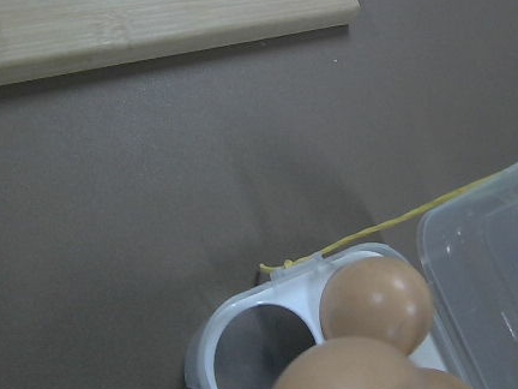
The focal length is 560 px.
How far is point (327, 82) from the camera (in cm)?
31.5
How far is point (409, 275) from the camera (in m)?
0.217
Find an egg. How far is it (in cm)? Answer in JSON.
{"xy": [378, 299], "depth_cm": 21.0}
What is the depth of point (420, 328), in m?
0.209
